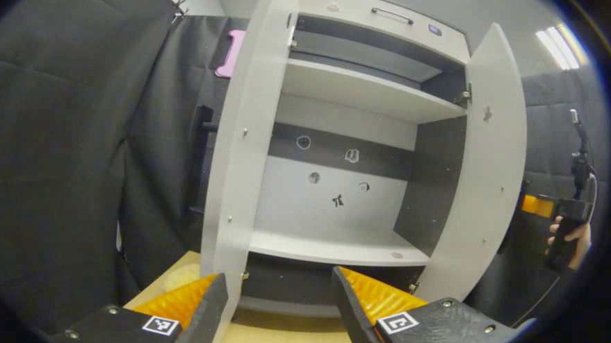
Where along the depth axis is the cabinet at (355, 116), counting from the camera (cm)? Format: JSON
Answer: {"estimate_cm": 71.9}
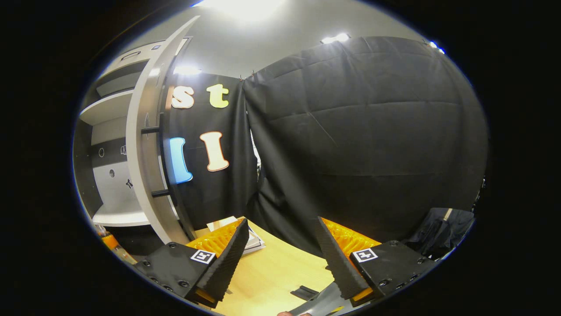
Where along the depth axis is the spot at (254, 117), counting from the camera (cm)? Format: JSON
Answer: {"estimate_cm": 107.2}
